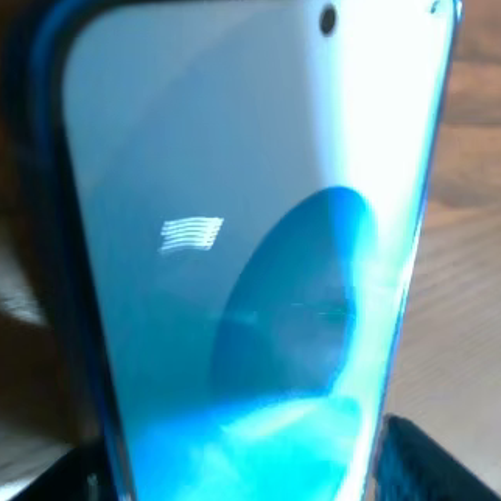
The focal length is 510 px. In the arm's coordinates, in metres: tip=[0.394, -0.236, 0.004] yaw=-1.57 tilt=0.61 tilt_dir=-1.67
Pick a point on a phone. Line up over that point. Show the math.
Phone: at (224, 111)
Where the gripper would land: (247, 441)
Gap right in the image: about -0.003 m
Gap up in the image: about 0.062 m
Image right, in the arm's axes = (cos(yaw), sin(yaw)) = (cos(-1.57), sin(-1.57)) = (0.001, -1.000)
Image up, in the arm's axes = (-sin(yaw), cos(yaw)) = (1.000, 0.001)
Move = gap right * image right + gap up * image up = -0.003 * (0.001, -1.000) + 0.062 * (1.000, 0.001) = (0.062, 0.003) m
Target = tip + move = (0.394, -0.236) + (0.062, 0.003) = (0.456, -0.233) m
Distance to move = sqrt(0.062^2 + 0.003^2) = 0.062 m
Lined up already (within 0.02 m)? 0.062 >= 0.02, so no
